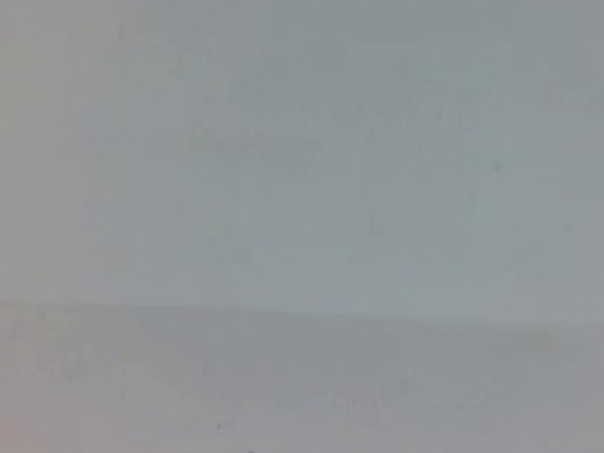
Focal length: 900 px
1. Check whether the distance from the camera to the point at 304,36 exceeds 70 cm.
no
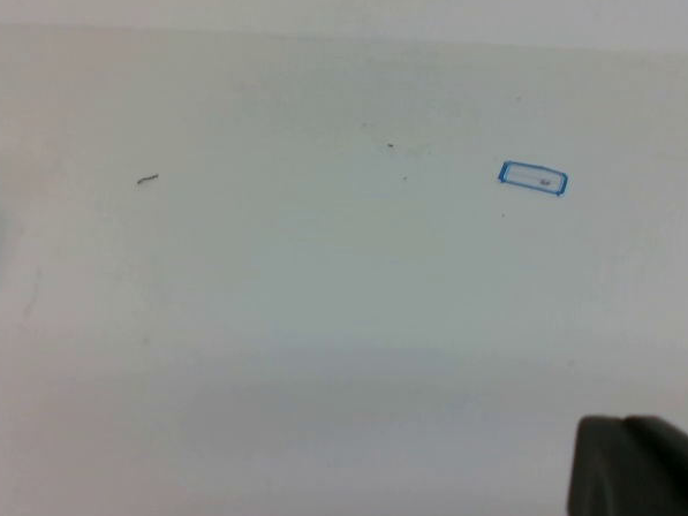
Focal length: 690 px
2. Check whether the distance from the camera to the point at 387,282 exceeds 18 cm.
yes
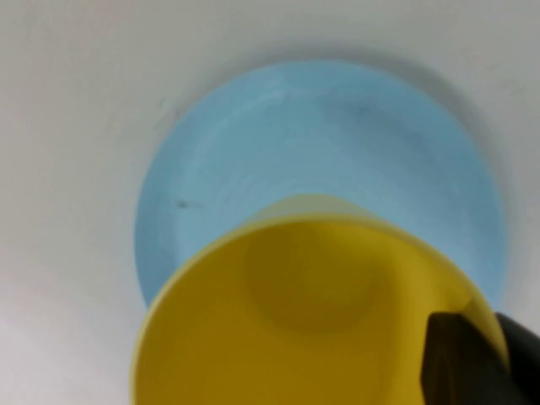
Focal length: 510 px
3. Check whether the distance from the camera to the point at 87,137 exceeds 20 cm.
yes
